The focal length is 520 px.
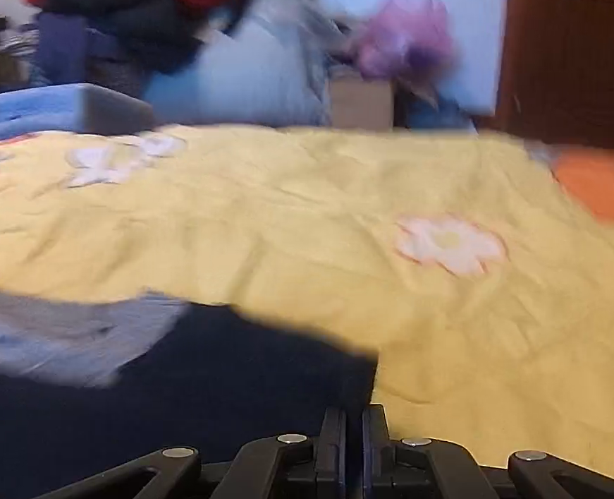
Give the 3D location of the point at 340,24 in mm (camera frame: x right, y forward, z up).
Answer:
(100, 1720, 788)

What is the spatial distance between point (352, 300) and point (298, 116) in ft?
4.664

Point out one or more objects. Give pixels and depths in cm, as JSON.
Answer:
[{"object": "yellow bed", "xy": [507, 316], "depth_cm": 24.2}]

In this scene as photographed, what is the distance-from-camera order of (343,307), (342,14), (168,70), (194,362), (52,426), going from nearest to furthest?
(52,426) → (194,362) → (343,307) → (168,70) → (342,14)

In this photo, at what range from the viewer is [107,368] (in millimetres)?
220

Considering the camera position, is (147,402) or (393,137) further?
(393,137)

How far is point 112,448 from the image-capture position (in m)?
0.162

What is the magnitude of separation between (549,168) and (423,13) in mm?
1417

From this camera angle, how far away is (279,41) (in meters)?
1.523

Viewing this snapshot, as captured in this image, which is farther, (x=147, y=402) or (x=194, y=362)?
(x=194, y=362)

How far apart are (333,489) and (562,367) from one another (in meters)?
0.165

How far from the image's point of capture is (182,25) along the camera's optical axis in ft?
4.654

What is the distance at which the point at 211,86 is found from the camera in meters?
1.533

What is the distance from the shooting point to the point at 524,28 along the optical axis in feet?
5.779

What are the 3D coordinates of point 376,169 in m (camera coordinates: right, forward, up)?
(0.051, 0.386, 0.060)

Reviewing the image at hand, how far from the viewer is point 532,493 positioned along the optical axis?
0.234 ft

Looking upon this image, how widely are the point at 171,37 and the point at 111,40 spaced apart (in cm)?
17.9

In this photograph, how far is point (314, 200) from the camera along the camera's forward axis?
346 millimetres
